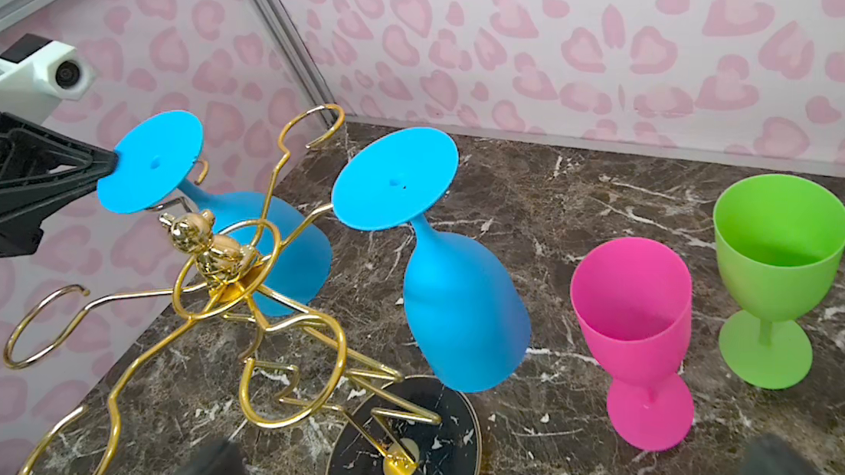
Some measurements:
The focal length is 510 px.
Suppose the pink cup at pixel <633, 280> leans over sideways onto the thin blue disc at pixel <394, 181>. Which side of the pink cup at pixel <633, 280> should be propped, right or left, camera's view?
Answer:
Left.
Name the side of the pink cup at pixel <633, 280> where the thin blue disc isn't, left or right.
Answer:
Right.
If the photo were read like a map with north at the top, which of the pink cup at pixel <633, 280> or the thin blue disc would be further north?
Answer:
The thin blue disc.
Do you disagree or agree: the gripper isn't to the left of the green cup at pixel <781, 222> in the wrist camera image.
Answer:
Disagree.
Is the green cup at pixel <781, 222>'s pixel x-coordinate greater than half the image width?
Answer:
Yes.
